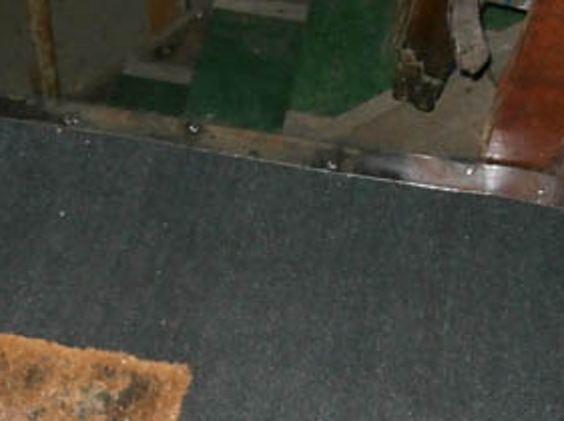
### What's the distance to the green rubber mat piece at (350, 25) from the camera position? Use metres. Number only.
1.92

### which is deeper the spot at pixel (191, 341) or the staircase
staircase

### distance from camera to the metal threshold strip? Use metres. Number only.
1.43

### Please report the distance between the lens and the spot at pixel (552, 119). Use metres. Number only.
1.36

### How much distance separates the camera from the spot at pixel (243, 153)? Use metres. Number only.
1.43

### Find the depth of the spot at pixel (61, 329). Use metres. Number only.
1.28

### How long would a straight line from the metal threshold strip at (290, 147) to the staircase at (304, 47) be? Use metres. Number only.
0.50

### How much is the distance from the green rubber mat piece at (350, 25) to the spot at pixel (552, 119)? Use metres. Number only.
0.62

